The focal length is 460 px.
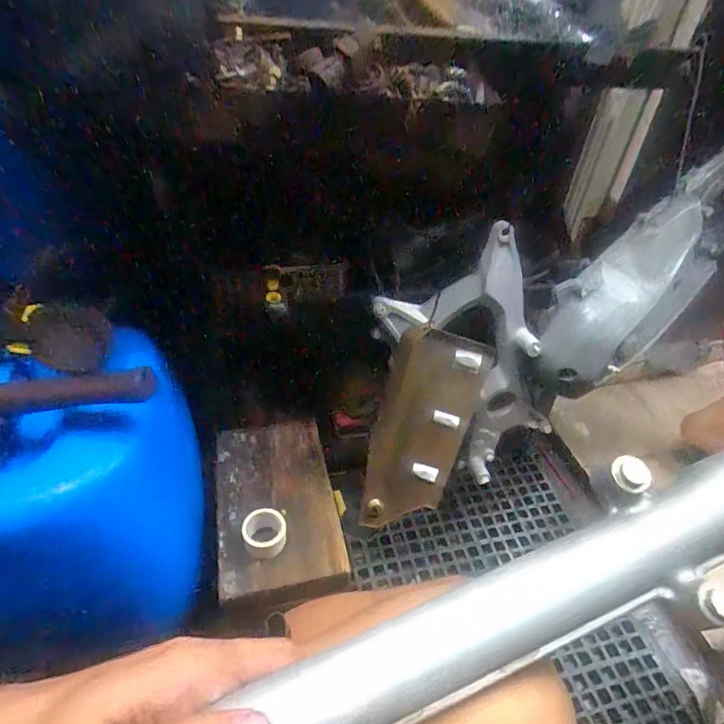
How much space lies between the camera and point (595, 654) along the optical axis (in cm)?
68.0

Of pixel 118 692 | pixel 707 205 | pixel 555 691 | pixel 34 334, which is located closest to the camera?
pixel 118 692

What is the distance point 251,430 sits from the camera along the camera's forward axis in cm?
71.5

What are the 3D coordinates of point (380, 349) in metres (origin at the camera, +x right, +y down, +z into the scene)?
(0.029, -0.016, 0.689)

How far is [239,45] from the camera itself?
0.436 meters

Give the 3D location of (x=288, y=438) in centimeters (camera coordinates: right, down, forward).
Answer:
(-11.3, 12.1, 71.7)

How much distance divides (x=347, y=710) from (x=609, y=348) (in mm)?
616

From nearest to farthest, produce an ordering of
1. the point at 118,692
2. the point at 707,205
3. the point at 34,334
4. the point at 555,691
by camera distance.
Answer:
1. the point at 118,692
2. the point at 555,691
3. the point at 34,334
4. the point at 707,205

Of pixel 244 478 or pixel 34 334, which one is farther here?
pixel 244 478

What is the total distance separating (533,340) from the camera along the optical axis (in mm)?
682

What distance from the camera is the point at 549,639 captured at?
0.190 metres

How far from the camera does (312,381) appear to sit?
716 millimetres

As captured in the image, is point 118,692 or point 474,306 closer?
point 118,692

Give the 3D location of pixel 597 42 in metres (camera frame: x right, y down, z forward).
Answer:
(0.259, -0.348, 0.525)

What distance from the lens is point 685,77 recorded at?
1.857ft

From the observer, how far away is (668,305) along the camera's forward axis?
68.1cm

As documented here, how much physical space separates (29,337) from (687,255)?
33.34 inches

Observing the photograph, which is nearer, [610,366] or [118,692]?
[118,692]

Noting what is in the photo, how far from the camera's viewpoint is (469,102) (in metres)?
0.466

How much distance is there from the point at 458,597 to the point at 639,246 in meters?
0.632

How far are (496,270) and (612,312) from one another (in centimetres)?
17.1

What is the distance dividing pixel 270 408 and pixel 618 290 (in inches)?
20.97
